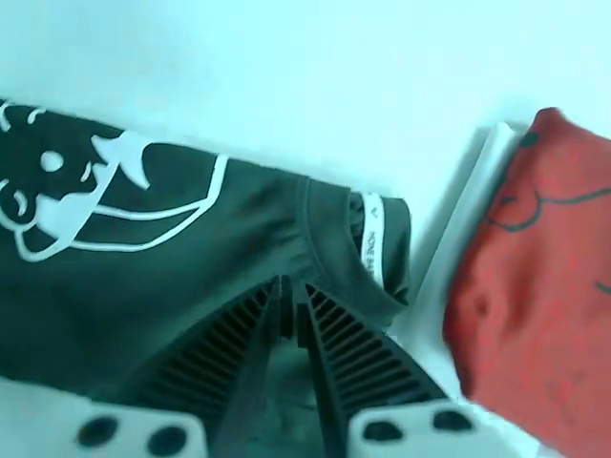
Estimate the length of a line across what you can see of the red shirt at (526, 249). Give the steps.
True span ≈ 14.4 cm
Endpoints: (526, 134), (526, 430)
Span in pixels = 430 - 134 = 296 px
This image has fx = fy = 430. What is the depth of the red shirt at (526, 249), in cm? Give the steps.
Distance = focal length * true span / span in pixels = 430 * 14.4 / 296 = 20.9 cm
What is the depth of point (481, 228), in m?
0.213
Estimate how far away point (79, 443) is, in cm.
7.0
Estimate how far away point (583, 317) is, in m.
0.211
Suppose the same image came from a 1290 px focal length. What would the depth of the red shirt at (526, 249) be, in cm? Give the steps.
Distance = focal length * true span / span in pixels = 1290 * 14.4 / 296 = 62.8 cm
